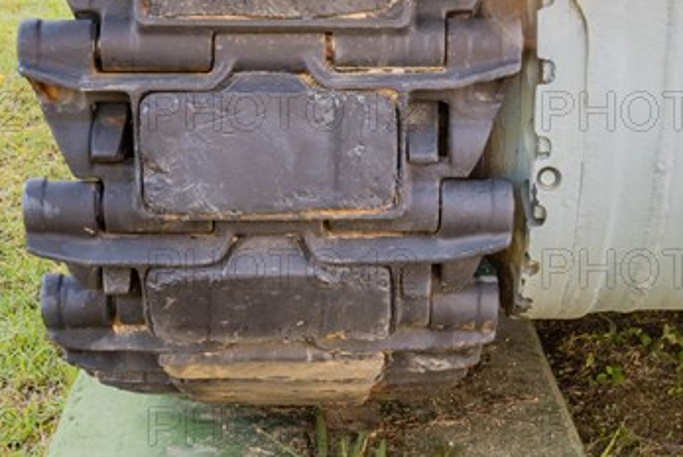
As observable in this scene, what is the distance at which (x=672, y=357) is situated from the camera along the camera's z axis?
10.1 ft

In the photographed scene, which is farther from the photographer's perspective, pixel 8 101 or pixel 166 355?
pixel 8 101

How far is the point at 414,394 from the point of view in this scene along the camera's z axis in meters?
2.15

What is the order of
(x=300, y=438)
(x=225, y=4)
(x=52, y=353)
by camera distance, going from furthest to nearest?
(x=52, y=353) → (x=300, y=438) → (x=225, y=4)

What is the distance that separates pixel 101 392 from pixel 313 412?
0.43 metres

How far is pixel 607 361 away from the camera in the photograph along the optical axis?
10.1ft

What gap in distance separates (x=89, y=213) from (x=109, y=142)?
10cm

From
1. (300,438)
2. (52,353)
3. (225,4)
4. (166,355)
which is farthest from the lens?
(52,353)

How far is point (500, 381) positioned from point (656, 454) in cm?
34

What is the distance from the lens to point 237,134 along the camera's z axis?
5.29ft

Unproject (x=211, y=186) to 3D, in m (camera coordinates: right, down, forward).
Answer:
(-0.16, -0.05, 1.63)

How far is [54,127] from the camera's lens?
5.54 feet

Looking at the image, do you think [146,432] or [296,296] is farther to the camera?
[146,432]

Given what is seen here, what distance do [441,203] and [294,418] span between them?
1.00 meters

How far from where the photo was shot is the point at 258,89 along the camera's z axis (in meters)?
1.60

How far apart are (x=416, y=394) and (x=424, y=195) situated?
1.80 feet

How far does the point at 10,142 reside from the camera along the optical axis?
4.36m

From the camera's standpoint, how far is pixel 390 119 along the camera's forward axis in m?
1.62

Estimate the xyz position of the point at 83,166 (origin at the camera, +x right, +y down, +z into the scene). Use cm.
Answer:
(-33, -8, 170)

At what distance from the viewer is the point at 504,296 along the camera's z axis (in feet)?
6.55

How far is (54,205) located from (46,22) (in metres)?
0.24

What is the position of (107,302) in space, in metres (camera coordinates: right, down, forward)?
(-0.32, 0.10, 1.85)

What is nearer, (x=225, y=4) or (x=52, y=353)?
(x=225, y=4)
